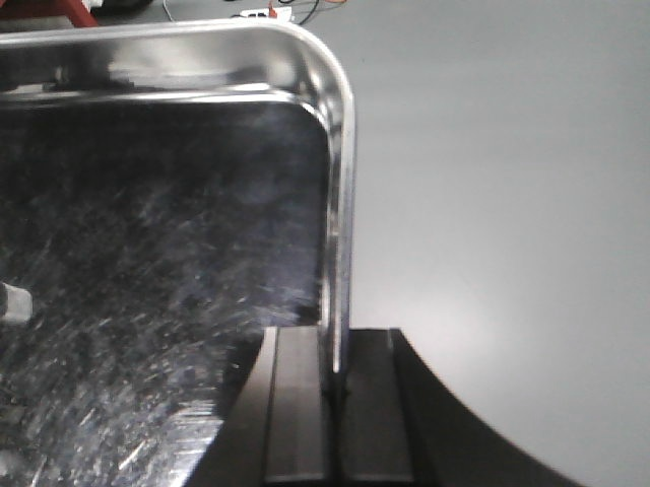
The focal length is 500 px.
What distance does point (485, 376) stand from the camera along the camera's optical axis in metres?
1.132

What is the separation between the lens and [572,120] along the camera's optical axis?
1.202m

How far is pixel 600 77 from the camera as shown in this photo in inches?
56.84

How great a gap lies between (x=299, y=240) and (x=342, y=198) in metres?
0.020

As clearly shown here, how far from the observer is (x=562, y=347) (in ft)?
3.318

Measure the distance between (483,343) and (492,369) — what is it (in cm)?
5.7

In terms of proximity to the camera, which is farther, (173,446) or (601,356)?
(601,356)

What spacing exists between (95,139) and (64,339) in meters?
0.066

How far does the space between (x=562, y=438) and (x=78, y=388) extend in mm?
1170

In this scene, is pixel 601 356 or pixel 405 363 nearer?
pixel 405 363

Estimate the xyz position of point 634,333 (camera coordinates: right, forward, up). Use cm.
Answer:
(69.7, 114.7, -23.9)

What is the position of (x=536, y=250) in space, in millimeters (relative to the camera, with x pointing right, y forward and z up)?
(411, 983, -44)

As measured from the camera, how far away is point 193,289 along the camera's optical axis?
0.508 ft

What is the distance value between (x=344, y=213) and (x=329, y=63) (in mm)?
57

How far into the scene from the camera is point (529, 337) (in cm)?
102.5

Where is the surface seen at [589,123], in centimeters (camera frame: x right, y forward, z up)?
(68.5, 131.6, 27.0)

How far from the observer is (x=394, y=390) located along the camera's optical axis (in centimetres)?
10.0

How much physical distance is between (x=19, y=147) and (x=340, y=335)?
13.3 cm

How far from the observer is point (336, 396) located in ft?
0.334

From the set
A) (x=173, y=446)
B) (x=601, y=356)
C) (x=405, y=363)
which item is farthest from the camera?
(x=601, y=356)

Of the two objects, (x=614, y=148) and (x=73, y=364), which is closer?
(x=73, y=364)

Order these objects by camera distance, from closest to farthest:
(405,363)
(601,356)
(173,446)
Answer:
(405,363) → (173,446) → (601,356)

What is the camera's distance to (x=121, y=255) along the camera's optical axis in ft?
0.523
